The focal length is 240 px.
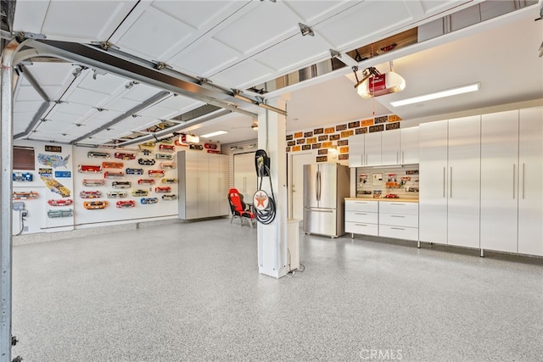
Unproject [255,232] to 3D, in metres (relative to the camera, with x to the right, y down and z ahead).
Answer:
(-0.41, 1.34, 6.29)

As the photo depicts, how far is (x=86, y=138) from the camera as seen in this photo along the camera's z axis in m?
5.41

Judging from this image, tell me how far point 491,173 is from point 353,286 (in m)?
3.23

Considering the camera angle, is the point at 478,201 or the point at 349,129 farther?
the point at 349,129

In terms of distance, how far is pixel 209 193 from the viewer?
841cm

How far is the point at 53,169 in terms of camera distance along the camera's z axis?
19.4 feet

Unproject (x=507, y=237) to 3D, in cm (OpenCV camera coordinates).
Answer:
(383, 92, 394)

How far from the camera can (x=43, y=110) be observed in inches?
135

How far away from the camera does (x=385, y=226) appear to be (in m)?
5.08

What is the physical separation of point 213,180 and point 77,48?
22.4ft

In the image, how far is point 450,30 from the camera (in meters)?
1.73

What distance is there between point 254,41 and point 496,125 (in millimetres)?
4472

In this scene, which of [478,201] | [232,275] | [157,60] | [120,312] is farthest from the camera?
[478,201]

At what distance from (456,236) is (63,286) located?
609 centimetres

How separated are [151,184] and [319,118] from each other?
5.37 metres

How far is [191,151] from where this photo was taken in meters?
7.98

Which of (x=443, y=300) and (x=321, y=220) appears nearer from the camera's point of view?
(x=443, y=300)

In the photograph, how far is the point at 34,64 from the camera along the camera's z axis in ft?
6.89

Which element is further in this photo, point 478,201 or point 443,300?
point 478,201

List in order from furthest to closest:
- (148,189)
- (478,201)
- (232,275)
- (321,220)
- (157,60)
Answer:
(148,189)
(321,220)
(478,201)
(232,275)
(157,60)

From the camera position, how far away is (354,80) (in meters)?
3.58

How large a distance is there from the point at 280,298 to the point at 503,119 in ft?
14.9

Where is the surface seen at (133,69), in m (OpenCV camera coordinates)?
(-1.18, -0.95, 2.08)
